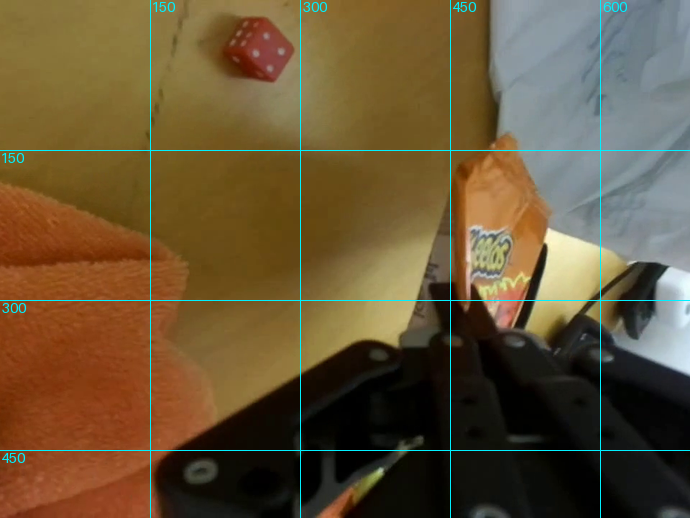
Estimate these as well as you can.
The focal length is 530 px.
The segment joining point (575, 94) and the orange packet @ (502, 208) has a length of 19.5 cm.
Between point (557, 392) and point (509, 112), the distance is 21.4 cm.
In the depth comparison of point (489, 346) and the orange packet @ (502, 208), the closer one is point (489, 346).
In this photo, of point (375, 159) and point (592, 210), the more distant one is point (592, 210).
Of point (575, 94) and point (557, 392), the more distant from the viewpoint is point (575, 94).
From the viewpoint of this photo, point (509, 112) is 28.0 cm away.
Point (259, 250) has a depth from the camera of 21.7 cm.
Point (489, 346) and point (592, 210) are 19.2 cm apart.
